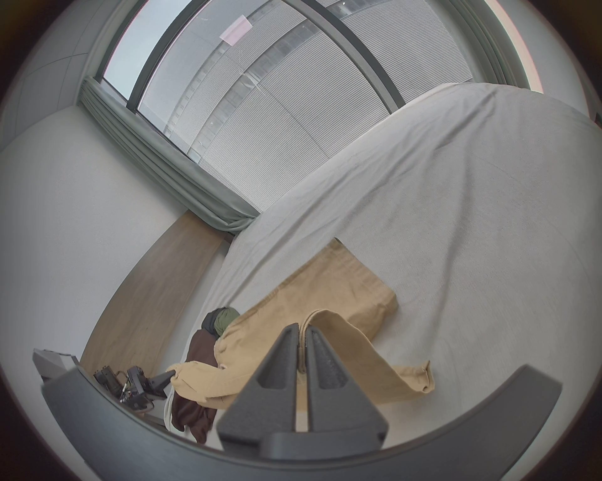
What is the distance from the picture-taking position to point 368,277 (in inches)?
10.53

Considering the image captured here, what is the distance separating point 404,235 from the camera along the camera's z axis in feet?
0.871

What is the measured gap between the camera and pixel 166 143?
35.36 inches

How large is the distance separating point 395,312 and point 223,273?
0.968 m

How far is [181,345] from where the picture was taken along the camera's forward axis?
0.704m

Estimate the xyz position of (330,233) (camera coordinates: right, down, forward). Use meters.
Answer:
(0.081, -0.019, 0.435)

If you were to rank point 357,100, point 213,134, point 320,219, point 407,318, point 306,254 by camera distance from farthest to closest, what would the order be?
point 213,134 → point 357,100 → point 320,219 → point 306,254 → point 407,318

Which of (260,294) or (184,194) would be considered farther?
(184,194)

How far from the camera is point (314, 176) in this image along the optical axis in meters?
0.929

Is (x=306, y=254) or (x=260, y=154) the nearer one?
(x=306, y=254)

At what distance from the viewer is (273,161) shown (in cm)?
112.4

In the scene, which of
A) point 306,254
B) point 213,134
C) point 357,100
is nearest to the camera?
point 306,254

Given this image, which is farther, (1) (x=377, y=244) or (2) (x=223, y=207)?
(2) (x=223, y=207)

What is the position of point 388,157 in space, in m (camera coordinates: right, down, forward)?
(0.294, -0.279, 0.465)

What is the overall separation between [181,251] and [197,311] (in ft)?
1.398

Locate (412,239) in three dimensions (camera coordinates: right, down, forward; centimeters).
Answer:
(19.5, -0.3, 24.9)

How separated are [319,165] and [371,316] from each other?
1132mm

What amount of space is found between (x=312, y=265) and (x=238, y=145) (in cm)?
112.4

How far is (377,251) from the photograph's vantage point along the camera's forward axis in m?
0.290

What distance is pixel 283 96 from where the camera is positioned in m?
0.847

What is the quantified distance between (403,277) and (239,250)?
95.2 centimetres

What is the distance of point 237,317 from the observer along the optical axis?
44.6 cm

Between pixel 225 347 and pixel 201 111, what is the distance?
56.65 inches
